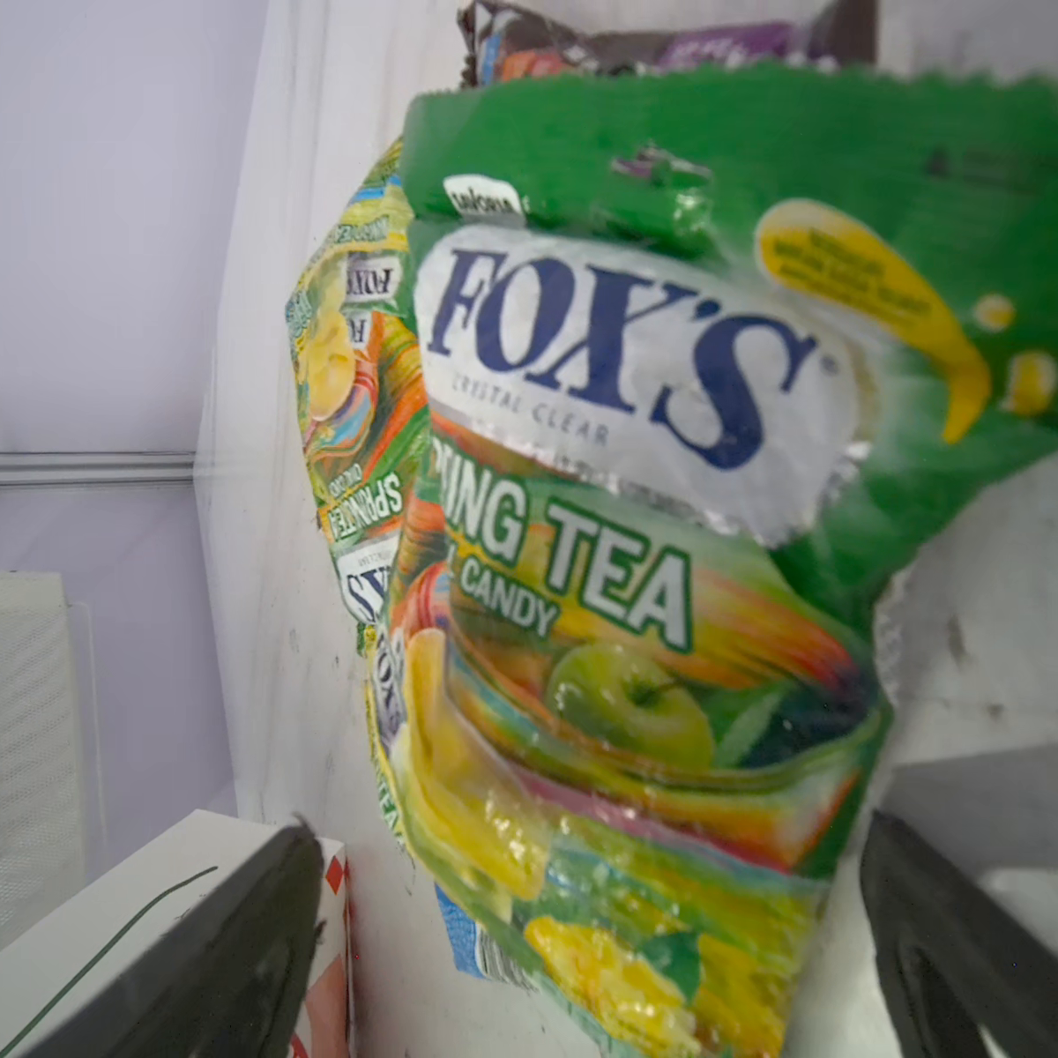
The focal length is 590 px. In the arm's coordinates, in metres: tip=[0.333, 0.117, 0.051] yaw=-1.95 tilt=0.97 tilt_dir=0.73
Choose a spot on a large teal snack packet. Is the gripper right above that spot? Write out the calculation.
Large teal snack packet: pixel (780, 299)
Spot straight below the gripper: (578, 850)
Error right in the image: about 0.027 m
Error up in the image: about 0.076 m
Image right, in the arm's axes = (cos(yaw), sin(yaw)) = (cos(-1.95), sin(-1.95)) = (-0.370, -0.929)
Image up, in the arm's axes = (-sin(yaw), cos(yaw)) = (0.929, -0.370)
Move = error right * image right + error up * image up = 0.027 * (-0.370, -0.929) + 0.076 * (0.929, -0.370) = (0.061, -0.053) m
Goal = tip + move = (0.333, 0.117) + (0.061, -0.053) = (0.394, 0.064) m
Distance to move = sqrt(0.061^2 + (-0.053)^2) = 0.081 m
Lined up (within 0.02 m)? 0.081 >= 0.02, so no
